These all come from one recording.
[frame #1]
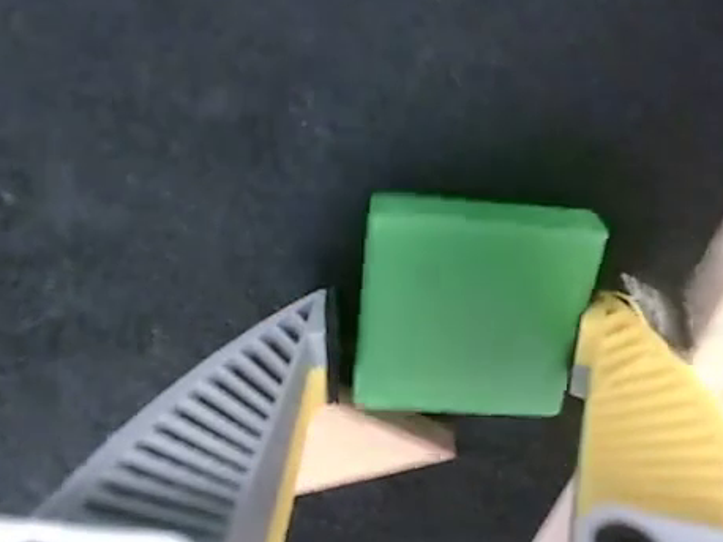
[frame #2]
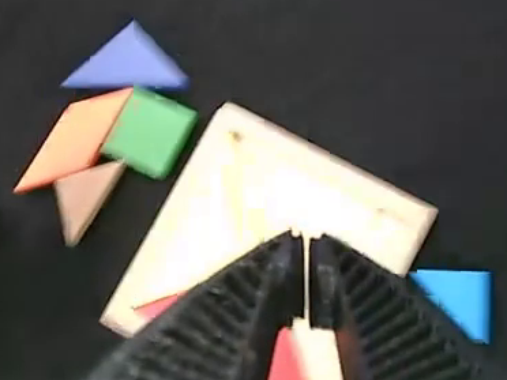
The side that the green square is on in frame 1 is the right.
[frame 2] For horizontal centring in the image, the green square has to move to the right.
